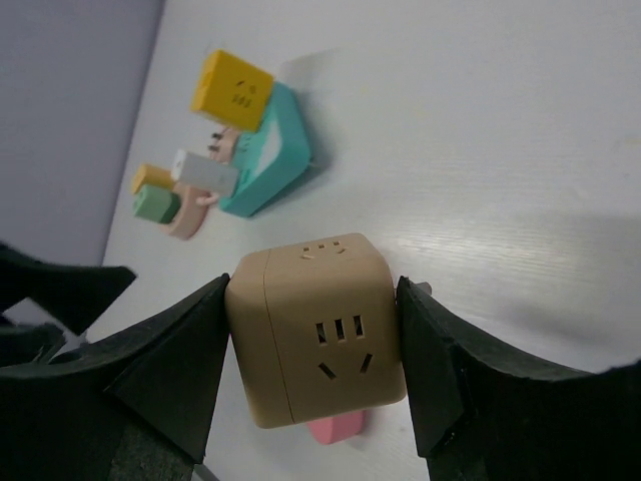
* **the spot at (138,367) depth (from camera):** 7.6 centimetres
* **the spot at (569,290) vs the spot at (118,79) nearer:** the spot at (569,290)
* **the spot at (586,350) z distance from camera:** 20.5 centimetres
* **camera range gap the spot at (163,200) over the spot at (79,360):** 41.0 centimetres
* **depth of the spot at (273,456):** 34.9 centimetres
